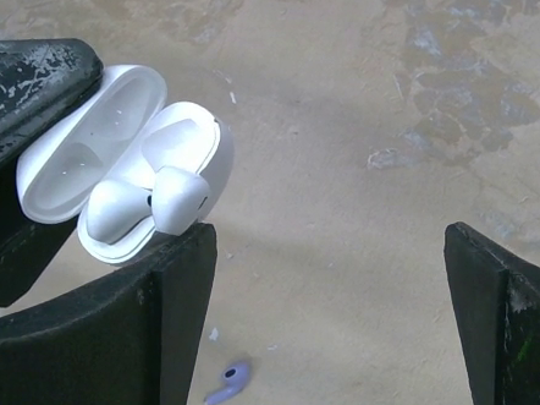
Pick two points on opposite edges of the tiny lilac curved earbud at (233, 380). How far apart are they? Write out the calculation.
Real size ≈ 3.1 cm
Endpoints: (215, 404), (247, 362)
Size in pixels = √((247 − 215)² + (404 − 362)²) = 53 px
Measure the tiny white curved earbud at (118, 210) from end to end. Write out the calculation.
Real size ≈ 1.6 cm
Endpoints: (111, 243), (126, 182)
Size in pixels = √((126 − 111)² + (243 − 182)²) = 63 px
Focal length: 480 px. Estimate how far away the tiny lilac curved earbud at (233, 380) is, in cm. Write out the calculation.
Distance = focal length × real size / size in pixels = 480 × 3.1 / 53 = 28.1 cm
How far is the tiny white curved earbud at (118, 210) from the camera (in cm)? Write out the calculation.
Distance = focal length × real size / size in pixels = 480 × 1.6 / 63 = 12.2 cm
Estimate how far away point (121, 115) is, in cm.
12.3
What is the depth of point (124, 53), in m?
0.355
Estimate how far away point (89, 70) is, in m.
0.111
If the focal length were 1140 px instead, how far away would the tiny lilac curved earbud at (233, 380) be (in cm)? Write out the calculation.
Distance = focal length × real size / size in pixels = 1140 × 3.1 / 53 = 66.7 cm
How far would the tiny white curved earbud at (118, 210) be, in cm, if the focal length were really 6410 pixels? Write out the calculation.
Distance = focal length × real size / size in pixels = 6410 × 1.6 / 63 = 162.8 cm
